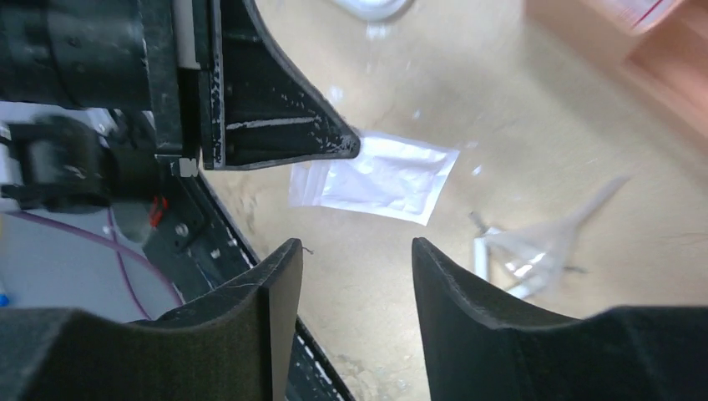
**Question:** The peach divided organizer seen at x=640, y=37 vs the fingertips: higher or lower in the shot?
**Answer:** higher

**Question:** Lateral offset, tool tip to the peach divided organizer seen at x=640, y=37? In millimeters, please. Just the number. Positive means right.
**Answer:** +144

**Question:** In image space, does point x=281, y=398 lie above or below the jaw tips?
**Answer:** below

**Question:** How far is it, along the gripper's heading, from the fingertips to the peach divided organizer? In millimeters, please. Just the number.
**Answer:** 100

